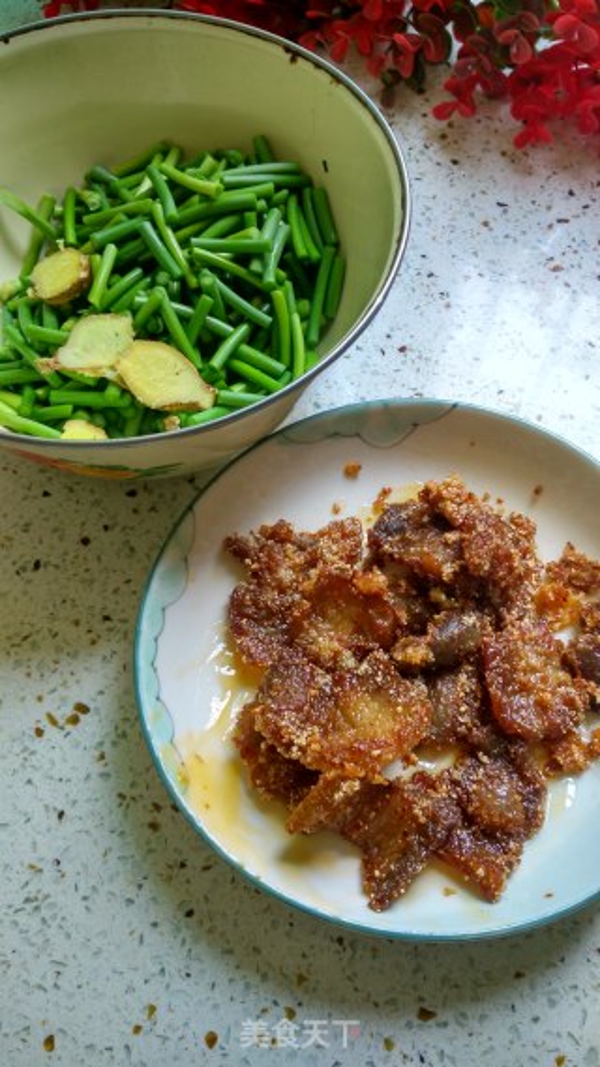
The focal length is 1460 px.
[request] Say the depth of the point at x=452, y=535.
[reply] Around 52.7cm.
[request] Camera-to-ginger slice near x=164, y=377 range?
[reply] Around 54.1cm.
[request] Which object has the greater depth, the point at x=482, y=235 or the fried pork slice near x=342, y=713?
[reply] The point at x=482, y=235.
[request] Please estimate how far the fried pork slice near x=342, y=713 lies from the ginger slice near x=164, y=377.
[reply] Around 14.2cm.
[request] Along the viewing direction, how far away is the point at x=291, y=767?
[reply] Around 49.6cm.
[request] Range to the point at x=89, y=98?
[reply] Around 59.5cm.
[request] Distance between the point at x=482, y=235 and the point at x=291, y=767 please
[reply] Around 27.5cm.
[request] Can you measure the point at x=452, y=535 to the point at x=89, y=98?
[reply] Around 23.7cm.
